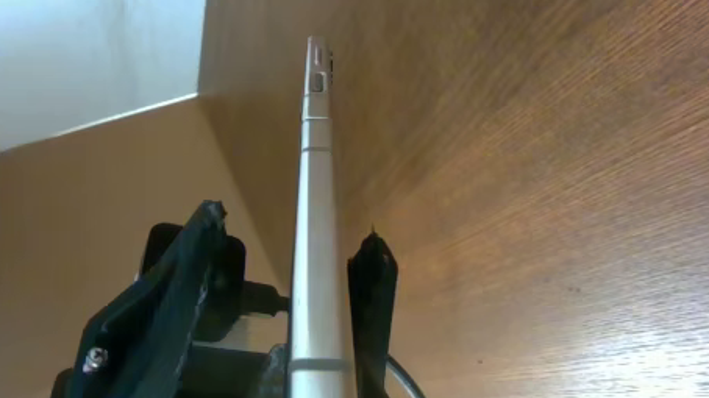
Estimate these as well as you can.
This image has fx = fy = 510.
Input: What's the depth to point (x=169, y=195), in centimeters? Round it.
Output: 89
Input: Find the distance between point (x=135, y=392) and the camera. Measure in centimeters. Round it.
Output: 11
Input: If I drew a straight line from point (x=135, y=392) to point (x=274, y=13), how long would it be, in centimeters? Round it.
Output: 50
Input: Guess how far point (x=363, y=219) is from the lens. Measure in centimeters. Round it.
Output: 53
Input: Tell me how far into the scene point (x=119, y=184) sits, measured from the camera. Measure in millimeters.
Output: 871
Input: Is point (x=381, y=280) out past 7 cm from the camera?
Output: Yes
